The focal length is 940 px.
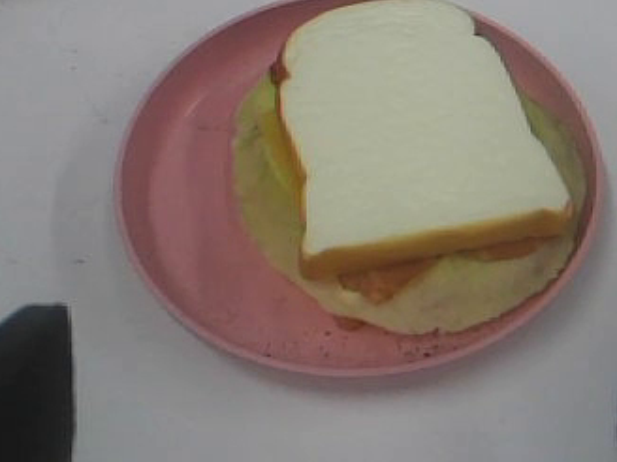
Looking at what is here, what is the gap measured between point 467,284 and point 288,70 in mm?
120

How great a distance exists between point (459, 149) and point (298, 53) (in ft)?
0.29

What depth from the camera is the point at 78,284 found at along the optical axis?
0.42 metres

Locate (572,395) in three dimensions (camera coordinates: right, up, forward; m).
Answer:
(0.104, -0.064, 0.375)

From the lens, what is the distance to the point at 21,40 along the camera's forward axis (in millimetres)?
502

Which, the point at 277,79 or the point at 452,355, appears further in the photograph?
the point at 277,79

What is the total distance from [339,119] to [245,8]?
147mm

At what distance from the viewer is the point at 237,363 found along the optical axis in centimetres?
39.2

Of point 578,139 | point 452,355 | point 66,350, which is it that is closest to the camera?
point 66,350

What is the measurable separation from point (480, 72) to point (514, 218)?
2.89 inches

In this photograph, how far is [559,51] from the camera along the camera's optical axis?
1.563ft

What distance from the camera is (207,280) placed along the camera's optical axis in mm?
407

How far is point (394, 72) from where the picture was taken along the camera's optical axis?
15.91 inches

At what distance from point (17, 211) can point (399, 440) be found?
0.20 meters

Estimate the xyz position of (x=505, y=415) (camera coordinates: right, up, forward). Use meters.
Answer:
(0.076, -0.071, 0.372)

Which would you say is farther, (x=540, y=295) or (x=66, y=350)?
(x=540, y=295)

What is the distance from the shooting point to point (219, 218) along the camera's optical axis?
1.388 ft

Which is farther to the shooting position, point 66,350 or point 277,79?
point 277,79

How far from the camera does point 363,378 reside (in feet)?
1.22

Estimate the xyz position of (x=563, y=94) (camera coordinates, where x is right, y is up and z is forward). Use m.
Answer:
(0.115, 0.061, 0.417)

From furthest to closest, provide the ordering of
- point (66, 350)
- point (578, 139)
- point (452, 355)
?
point (578, 139), point (452, 355), point (66, 350)

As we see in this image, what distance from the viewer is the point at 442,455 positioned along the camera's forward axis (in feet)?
1.20
